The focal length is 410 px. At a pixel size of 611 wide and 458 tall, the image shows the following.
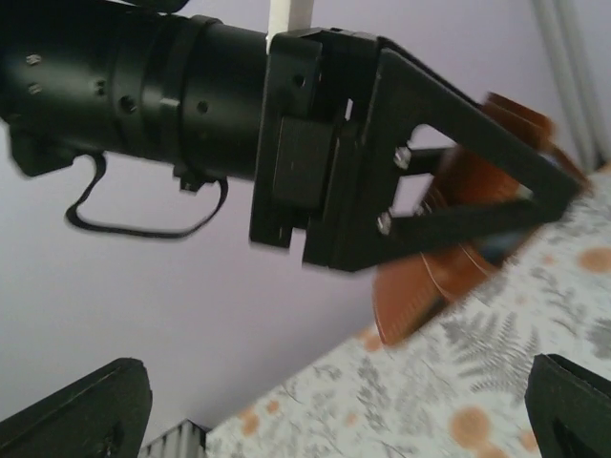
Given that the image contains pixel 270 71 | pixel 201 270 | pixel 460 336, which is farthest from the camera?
pixel 201 270

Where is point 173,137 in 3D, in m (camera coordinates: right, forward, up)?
(-0.045, 0.145, 0.031)

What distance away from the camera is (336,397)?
51.3 centimetres

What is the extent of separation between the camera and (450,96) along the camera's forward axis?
0.112 meters

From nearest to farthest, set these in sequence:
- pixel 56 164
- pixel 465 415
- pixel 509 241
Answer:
pixel 509 241
pixel 56 164
pixel 465 415

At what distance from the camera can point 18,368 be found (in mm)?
557

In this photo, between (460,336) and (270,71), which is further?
(460,336)

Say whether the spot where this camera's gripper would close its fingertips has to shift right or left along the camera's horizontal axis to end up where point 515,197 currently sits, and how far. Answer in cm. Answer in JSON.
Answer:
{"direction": "right", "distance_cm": 6.2}

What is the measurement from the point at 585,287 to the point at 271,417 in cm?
41.8

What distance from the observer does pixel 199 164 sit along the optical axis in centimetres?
15.5

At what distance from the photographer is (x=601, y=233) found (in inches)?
18.14

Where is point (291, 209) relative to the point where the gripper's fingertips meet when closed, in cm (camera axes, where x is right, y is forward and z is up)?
(-1.3, 3.4, 4.1)

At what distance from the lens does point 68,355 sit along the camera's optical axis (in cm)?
56.1

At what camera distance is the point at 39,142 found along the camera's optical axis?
6.58 inches

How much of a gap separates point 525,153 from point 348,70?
0.197 feet

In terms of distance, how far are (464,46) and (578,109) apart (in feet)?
0.622

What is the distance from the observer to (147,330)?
56.5 cm

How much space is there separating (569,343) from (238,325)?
410 millimetres

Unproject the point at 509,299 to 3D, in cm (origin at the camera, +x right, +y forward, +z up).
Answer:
(24.2, 46.9, -8.3)

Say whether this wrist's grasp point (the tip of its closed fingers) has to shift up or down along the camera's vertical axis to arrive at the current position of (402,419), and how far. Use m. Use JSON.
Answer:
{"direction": "down", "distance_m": 0.172}

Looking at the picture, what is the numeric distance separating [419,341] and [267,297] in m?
0.213

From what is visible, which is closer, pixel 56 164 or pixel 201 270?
pixel 56 164

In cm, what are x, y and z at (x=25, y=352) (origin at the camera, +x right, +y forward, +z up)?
(-36.0, 54.8, -15.9)

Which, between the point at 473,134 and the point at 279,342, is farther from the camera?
the point at 279,342

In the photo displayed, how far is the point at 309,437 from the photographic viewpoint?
49.0 cm

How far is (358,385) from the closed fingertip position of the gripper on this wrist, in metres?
0.445

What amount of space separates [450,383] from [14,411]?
582 millimetres
